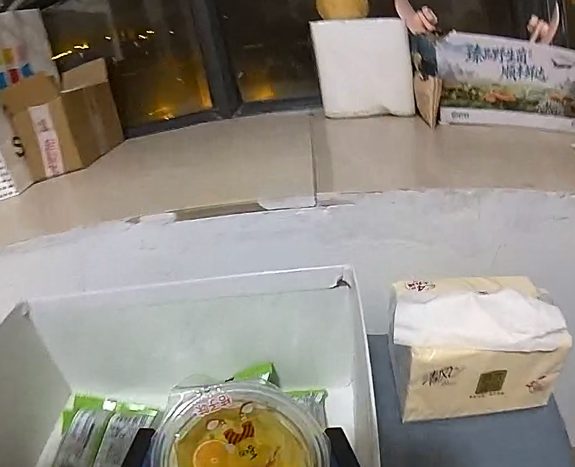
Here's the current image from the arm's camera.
<question>Let me know the depth of the spot at <386, 7>. Answer in inches.</question>
<answer>Roughly 29.6 inches from the viewpoint.</answer>
<question>Let me know the depth of the spot at <142, 135>. Answer in inches.</question>
<answer>Roughly 35.2 inches from the viewpoint.</answer>
<question>Let me know the depth of the spot at <268, 160>. Answer in inches.</question>
<answer>Roughly 20.6 inches from the viewpoint.</answer>
<question>Let me know the depth of the spot at <226, 88>. Answer in inches.</question>
<answer>Roughly 33.9 inches from the viewpoint.</answer>
